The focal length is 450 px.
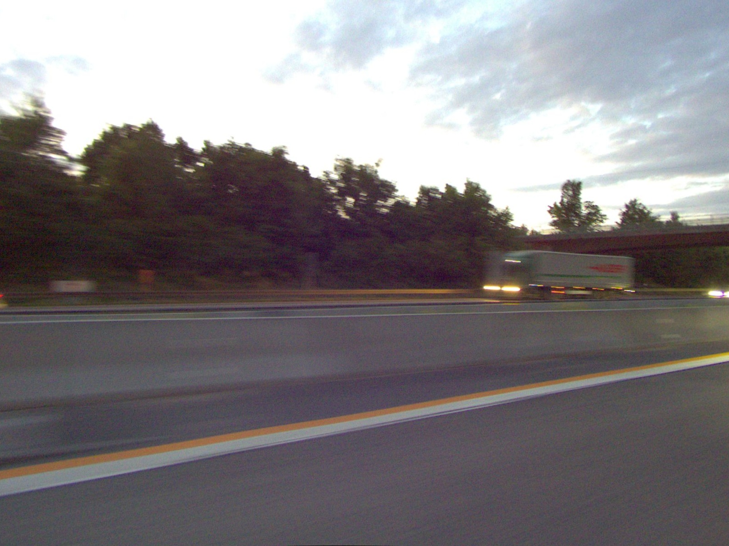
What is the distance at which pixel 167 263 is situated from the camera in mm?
32385

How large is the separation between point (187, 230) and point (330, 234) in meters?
14.0

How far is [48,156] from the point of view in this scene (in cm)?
3395

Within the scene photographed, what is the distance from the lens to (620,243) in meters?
57.4

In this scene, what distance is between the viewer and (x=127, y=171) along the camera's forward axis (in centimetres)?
3307

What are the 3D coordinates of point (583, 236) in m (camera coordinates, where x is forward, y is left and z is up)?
(57.71, -27.34, 4.34)

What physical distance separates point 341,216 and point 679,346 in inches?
1301

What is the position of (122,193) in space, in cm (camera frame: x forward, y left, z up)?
(3643, 2020, 637)

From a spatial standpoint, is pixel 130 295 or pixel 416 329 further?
pixel 130 295

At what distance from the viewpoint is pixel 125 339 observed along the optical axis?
4.91m

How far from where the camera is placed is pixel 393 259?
136ft

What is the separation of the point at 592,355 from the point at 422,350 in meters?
4.07

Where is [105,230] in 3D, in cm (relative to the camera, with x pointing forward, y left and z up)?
(3166, 1883, 298)

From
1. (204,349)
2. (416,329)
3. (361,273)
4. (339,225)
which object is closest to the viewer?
(204,349)

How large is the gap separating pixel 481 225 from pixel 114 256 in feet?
121

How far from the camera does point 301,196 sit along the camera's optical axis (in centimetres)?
3804

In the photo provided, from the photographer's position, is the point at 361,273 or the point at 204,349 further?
the point at 361,273

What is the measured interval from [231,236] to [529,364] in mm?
31472

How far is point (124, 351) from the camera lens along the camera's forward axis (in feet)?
16.0

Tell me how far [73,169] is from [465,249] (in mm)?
36656

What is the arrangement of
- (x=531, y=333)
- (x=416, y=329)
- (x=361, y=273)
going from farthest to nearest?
(x=361, y=273), (x=531, y=333), (x=416, y=329)

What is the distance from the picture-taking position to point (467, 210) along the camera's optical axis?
5155 cm

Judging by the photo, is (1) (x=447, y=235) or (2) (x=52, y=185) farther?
(1) (x=447, y=235)
